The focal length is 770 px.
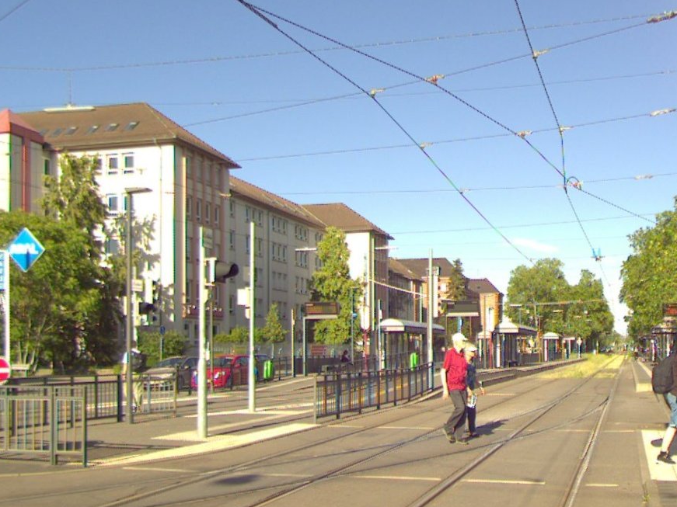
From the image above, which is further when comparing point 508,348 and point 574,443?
point 508,348

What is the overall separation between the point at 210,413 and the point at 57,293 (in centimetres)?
3479

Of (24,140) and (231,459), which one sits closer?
(231,459)

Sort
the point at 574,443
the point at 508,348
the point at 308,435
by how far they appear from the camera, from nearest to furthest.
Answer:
the point at 574,443 → the point at 308,435 → the point at 508,348

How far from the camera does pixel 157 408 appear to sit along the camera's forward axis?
61.8ft

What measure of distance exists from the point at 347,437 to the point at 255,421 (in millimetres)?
2836

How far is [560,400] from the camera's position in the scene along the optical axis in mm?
18910

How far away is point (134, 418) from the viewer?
50.9 feet

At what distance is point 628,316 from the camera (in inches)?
2851

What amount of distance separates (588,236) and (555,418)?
1915 cm

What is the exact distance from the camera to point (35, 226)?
48703mm

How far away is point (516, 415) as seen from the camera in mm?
15165

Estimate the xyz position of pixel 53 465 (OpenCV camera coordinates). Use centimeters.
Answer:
(-349, 255, 986)

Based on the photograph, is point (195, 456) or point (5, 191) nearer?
point (195, 456)

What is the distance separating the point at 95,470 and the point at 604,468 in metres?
6.15

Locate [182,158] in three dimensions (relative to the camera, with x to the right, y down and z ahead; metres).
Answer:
(-12.14, -7.13, 64.52)

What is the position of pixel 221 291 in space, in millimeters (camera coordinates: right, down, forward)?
(-9896, 3306, 68798)

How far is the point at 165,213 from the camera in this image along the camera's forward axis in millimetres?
62245

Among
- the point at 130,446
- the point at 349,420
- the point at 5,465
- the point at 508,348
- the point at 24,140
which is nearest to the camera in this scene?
the point at 5,465

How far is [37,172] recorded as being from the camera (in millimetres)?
64859

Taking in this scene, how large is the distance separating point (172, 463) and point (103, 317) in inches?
1980

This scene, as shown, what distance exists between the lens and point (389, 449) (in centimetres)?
1059

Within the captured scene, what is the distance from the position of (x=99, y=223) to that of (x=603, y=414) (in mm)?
50800
